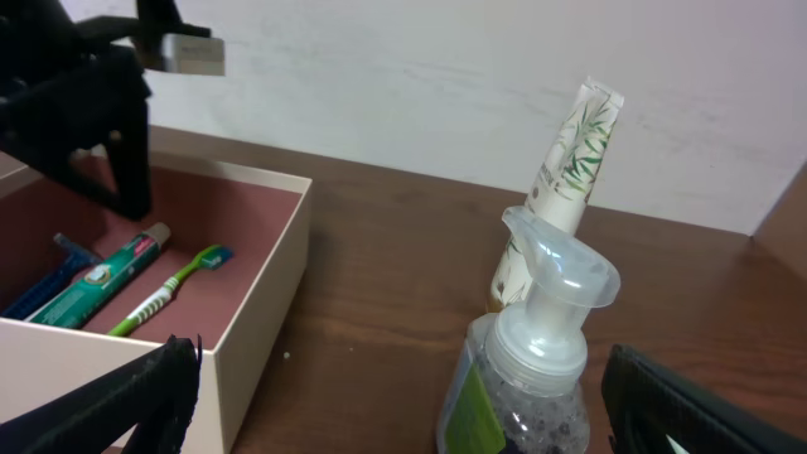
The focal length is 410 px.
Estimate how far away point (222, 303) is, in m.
0.328
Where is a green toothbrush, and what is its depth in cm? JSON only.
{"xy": [217, 254], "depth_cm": 36.8}
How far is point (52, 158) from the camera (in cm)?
20.1
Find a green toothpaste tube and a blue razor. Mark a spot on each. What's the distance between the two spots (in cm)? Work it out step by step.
Green toothpaste tube: at (71, 308), depth ≈ 27.9 cm
Blue razor: at (40, 294), depth ≈ 29.1 cm
Gap in the image plane ≈ 3.2 cm
Depth gap = 29.1 - 27.9 = 1.2 cm
Distance = sqrt(gap in the image plane^2 + depth gap^2) = sqrt(3.2^2 + 1.2^2) = 3.4 cm
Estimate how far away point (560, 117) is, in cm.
56.6
